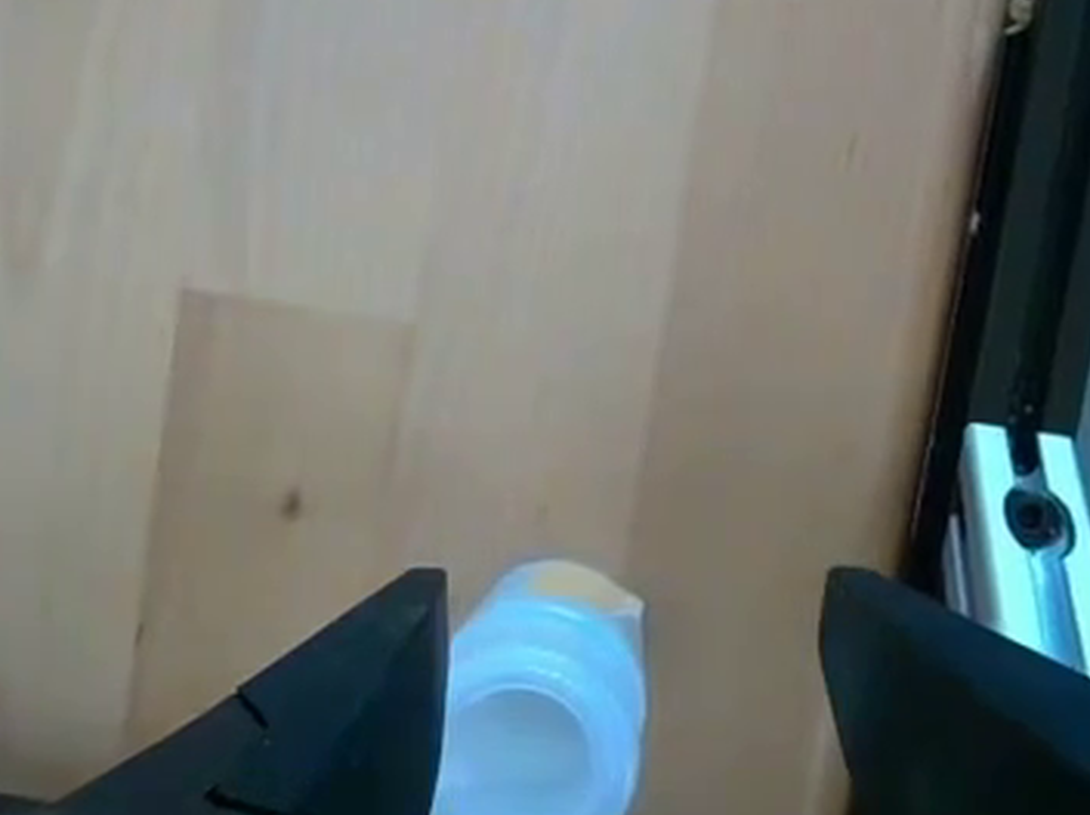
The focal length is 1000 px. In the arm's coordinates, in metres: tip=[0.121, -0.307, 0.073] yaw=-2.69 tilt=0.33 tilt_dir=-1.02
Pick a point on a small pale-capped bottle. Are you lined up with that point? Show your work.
Small pale-capped bottle: pixel (535, 739)
Spot straight below the gripper: (609, 537)
Error right in the image ≈ -0.011 m
Error up in the image ≈ -0.020 m
Image right, in the arm's axes = (cos(yaw), sin(yaw)) = (cos(-2.69), sin(-2.69)) = (-0.900, -0.436)
Image up, in the arm's axes = (-sin(yaw), cos(yaw)) = (0.436, -0.900)
Move = error right × image right + error up × image up = -0.011 × (-0.900, -0.436) + (-0.020) × (0.436, -0.900) = (0.001, 0.023) m
Target = tip + move = (0.121, -0.307) + (0.001, 0.023) = (0.122, -0.284) m
Length of the move = √(0.001² + 0.023²) = 0.023 m
Lined up (within 0.02 m)? 0.023 ≥ 0.02, so no
